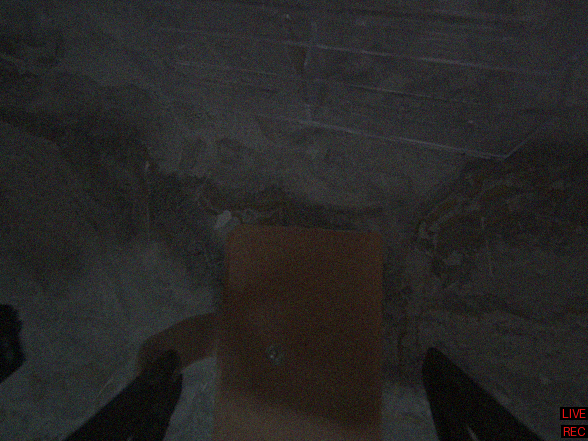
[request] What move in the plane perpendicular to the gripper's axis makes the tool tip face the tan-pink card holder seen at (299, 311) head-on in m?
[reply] right 0.001 metres and up 0.005 metres
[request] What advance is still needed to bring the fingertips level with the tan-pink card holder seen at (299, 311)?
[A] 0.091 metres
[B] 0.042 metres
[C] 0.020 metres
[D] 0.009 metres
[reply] [C]
